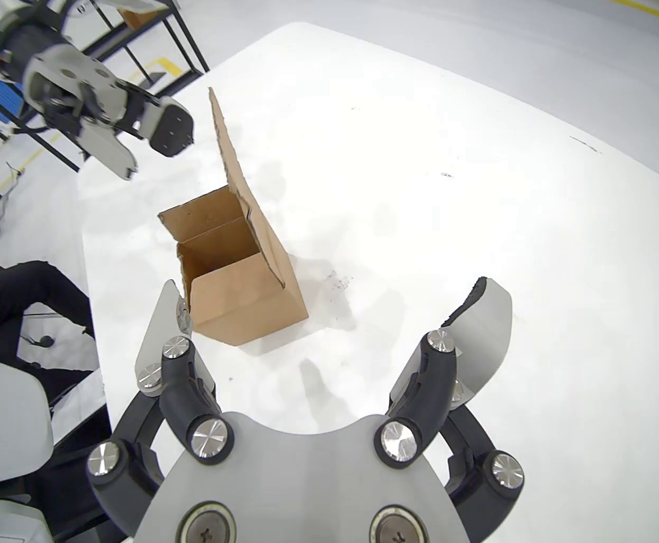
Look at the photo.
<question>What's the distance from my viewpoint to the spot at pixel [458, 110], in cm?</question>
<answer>31.5cm</answer>
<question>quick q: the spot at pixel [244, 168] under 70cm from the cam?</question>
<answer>yes</answer>
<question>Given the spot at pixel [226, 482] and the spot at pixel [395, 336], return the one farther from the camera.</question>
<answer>the spot at pixel [395, 336]</answer>
